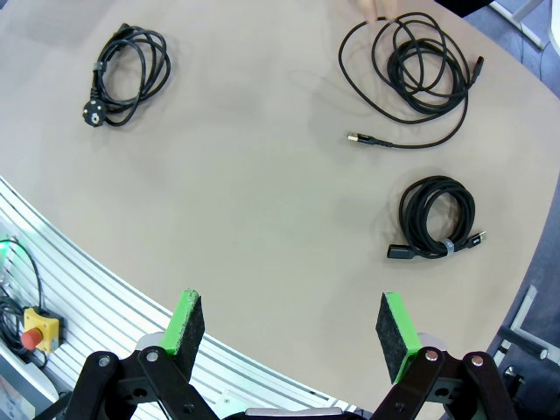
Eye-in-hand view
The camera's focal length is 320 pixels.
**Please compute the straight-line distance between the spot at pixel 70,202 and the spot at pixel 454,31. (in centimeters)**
About 63.8 centimeters

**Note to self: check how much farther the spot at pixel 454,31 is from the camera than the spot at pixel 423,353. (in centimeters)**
About 29.1 centimeters

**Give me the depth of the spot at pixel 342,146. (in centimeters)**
About 38.3 centimeters

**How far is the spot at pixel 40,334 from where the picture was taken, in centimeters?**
About 47.8 centimeters

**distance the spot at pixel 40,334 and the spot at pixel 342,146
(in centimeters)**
About 66.0 centimeters

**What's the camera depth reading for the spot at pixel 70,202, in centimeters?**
About 39.4 centimeters

